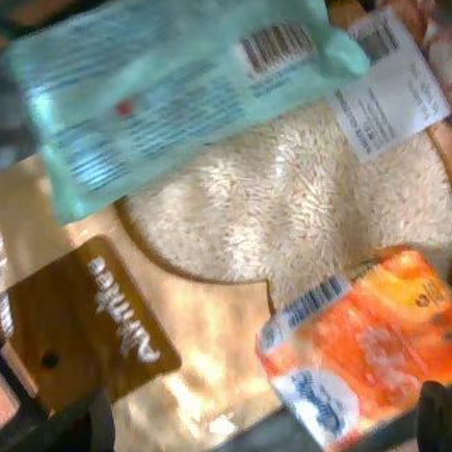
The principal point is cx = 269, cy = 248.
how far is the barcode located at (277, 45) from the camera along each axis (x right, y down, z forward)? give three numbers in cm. [0.3, -6.7, 15.0]
